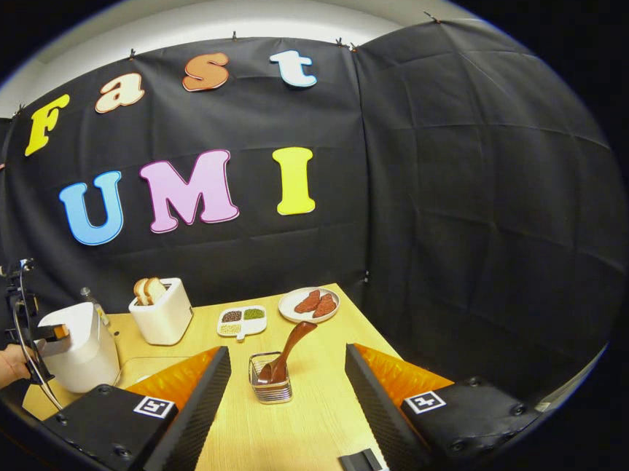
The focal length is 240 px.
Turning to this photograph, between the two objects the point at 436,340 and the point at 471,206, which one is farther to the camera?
the point at 436,340

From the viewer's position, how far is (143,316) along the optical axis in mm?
484

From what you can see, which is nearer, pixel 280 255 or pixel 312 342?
pixel 312 342

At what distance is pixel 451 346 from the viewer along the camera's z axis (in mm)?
706

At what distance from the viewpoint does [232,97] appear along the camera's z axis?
0.766 metres

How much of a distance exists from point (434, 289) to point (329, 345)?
512 mm

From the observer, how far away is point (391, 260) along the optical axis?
99.2 centimetres

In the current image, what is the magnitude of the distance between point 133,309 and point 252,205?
0.604 m

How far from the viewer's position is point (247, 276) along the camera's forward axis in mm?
920

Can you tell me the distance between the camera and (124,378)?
0.346 metres

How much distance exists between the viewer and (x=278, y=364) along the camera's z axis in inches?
14.33

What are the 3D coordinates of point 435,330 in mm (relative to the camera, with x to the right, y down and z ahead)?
(501, 417, 781)

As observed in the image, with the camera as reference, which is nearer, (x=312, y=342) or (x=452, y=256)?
(x=312, y=342)

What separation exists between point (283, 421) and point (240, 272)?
0.695m

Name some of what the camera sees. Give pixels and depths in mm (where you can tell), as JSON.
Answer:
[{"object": "wire chopstick holder", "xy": [270, 380]}, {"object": "small dark block", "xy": [360, 462]}, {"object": "wooden spoon", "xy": [287, 349], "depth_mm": 376}]

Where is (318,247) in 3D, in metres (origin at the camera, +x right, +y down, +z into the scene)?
(0.017, 0.057, 1.008)

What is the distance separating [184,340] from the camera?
560mm

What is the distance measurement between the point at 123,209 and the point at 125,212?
1.8cm
